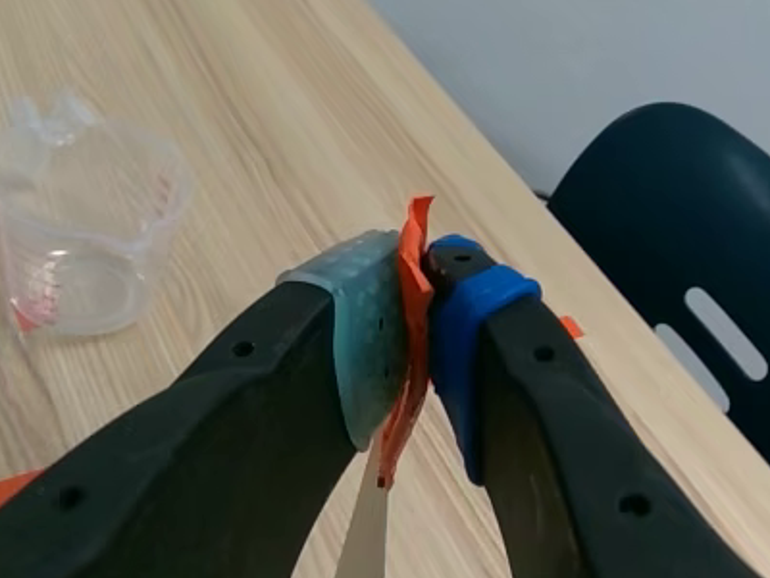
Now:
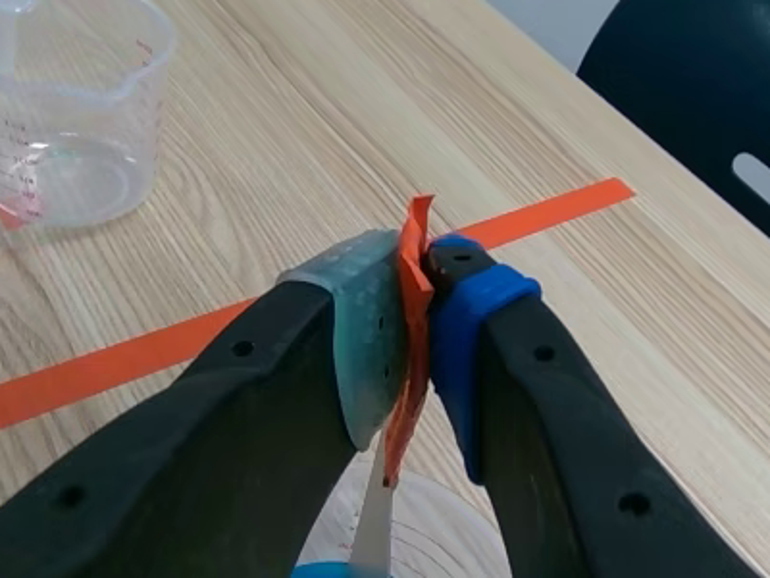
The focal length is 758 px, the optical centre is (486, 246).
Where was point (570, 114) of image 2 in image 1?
[537, 249]
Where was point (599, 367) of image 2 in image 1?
hidden
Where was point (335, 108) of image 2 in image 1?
[325, 230]
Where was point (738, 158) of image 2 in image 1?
[690, 292]
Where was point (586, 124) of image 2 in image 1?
[549, 260]
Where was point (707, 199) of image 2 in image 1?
[649, 343]
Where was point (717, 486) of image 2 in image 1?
out of view
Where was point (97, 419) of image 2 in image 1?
hidden
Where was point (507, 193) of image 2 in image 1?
hidden
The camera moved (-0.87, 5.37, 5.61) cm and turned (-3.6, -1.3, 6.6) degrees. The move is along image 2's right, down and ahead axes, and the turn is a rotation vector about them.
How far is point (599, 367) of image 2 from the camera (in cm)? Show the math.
Match in image 1: hidden, so can't triangulate
Estimated depth ≈ 37.5 cm
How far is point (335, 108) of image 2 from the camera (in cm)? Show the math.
Match in image 1: (325, 230)
Lens distortion: small
Without the rotation = (325, 230) rotated by (3.6, 1.3, -6.6) degrees = (339, 200)
Parallax in y = 200 − 108 = 92 px
Pixels from centre = 200 − 246 = -46 px
Depth = (focal length × move down − pixels from centre × move ahead) ÷ parallax = (758 × 5.37 − (-46) × 5.61) ÷ 92 = (4070.46 − (-258.06)) ÷ 92 = 4328.52 ÷ 92 = 47.0 cm
